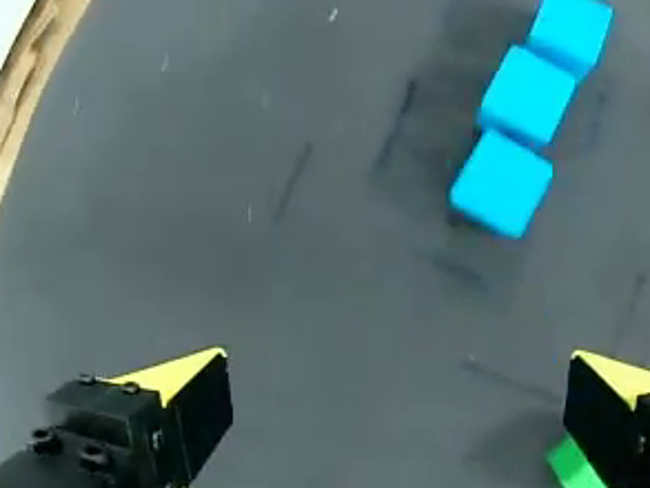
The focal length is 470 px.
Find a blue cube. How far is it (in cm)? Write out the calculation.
Location: (500, 187)
Edge pixels: (481, 222), (523, 146)
Size in pixels = √((523 − 481)² + (222 − 146)²) = 87 px
Physical size ≈ 3.3 cm
Depth = focal length × physical size / size in pixels = 470 × 3.3 / 87 = 17.8 cm
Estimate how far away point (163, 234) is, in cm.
20.9
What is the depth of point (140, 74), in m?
0.221
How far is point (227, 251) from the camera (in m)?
0.205
